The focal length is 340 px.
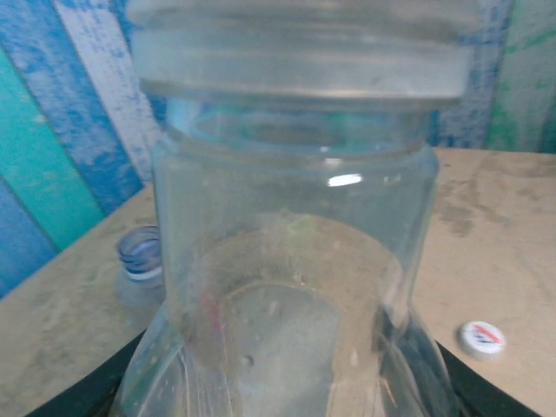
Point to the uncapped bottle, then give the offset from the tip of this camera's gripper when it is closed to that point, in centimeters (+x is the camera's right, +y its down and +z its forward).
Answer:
[139, 261], offset (-8.2, -0.3, 10.0)

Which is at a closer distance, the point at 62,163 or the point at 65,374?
the point at 65,374

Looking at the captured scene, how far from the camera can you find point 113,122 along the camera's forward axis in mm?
591

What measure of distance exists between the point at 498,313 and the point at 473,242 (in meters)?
0.099

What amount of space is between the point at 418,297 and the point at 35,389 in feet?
1.311

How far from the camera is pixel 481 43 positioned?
51.3cm

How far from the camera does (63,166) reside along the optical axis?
527 mm

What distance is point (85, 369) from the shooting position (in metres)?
0.347

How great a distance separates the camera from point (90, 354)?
0.360 meters

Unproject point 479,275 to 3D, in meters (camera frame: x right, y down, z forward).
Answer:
(0.212, 0.071, 0.357)

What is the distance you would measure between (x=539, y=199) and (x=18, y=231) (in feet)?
2.344

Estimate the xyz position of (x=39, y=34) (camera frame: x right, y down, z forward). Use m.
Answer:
(-0.339, -0.247, 0.474)

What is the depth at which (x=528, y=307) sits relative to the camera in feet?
1.043

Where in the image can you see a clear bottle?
(295, 261)

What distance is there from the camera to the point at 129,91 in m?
0.611

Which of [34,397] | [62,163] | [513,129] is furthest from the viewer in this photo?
[513,129]

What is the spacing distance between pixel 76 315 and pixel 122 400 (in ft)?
1.388

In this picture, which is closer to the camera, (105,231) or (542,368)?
(542,368)

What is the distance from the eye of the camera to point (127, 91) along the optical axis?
607 millimetres
